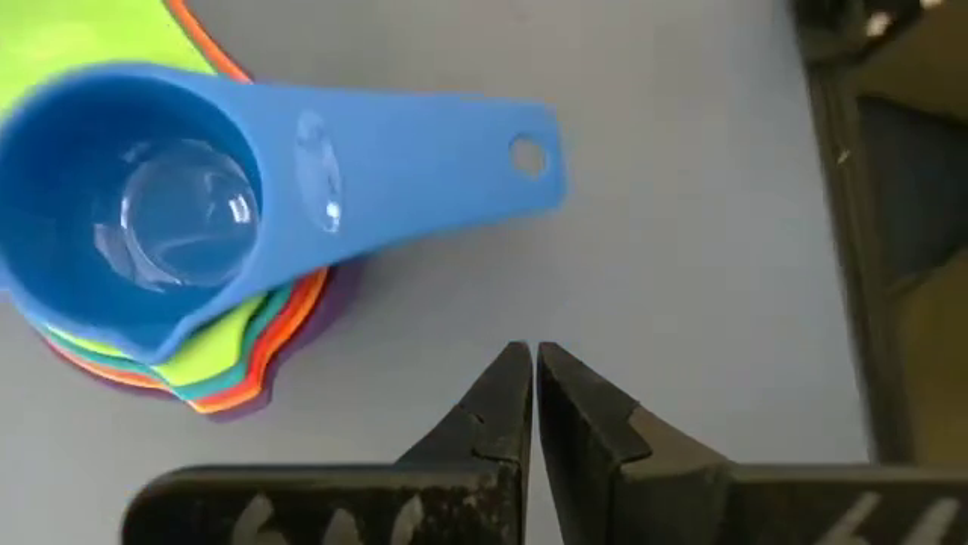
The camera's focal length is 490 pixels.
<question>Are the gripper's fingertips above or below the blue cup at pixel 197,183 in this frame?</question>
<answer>Below.</answer>
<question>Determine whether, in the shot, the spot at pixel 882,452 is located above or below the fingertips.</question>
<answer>Below.</answer>
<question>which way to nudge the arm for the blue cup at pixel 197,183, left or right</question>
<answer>Left.</answer>
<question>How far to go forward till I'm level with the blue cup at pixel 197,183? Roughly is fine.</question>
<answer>4 centimeters.</answer>
